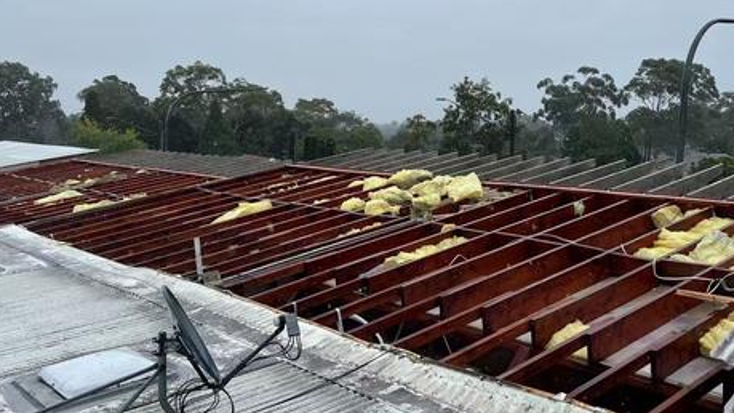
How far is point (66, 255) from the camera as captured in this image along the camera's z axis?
950 centimetres

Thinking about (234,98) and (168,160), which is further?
(234,98)

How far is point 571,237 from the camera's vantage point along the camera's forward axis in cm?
796

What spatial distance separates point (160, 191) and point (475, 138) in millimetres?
23729

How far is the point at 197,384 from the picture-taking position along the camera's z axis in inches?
190

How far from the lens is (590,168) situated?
477 inches

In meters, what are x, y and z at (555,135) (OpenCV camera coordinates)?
(14.21, -5.36, 57.80)

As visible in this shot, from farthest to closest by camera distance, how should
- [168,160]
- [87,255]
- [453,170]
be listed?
[168,160] > [453,170] > [87,255]

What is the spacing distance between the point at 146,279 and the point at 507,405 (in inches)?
191

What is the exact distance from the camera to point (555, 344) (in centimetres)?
523

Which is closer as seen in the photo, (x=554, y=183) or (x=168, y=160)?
(x=554, y=183)

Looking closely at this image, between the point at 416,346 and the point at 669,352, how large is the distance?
1.70m

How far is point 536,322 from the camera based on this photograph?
204 inches

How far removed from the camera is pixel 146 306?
7005 mm

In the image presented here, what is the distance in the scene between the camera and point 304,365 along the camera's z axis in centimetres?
522

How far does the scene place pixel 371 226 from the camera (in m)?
9.16

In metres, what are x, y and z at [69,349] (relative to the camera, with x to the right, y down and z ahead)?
(-2.22, 1.07, 5.89)

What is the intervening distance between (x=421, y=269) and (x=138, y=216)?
6032mm

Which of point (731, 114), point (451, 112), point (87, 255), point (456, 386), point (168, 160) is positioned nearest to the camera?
point (456, 386)

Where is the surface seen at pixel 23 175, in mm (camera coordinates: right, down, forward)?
(-8274, -741, 19175)

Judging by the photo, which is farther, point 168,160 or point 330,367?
point 168,160

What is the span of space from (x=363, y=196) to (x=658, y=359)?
6804mm

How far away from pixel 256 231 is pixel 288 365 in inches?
180
